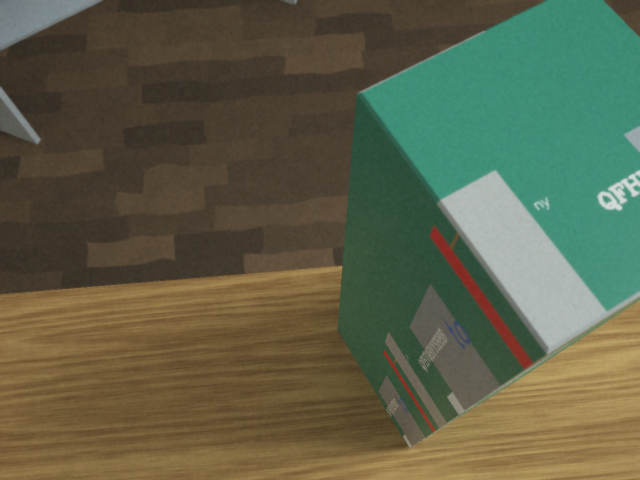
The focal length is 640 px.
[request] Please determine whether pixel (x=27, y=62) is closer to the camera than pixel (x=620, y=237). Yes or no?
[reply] No.
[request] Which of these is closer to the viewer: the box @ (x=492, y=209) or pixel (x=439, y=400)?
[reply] That would be the box @ (x=492, y=209).
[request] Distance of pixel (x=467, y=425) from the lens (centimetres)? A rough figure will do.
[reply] It's roughly 32 centimeters from the lens.
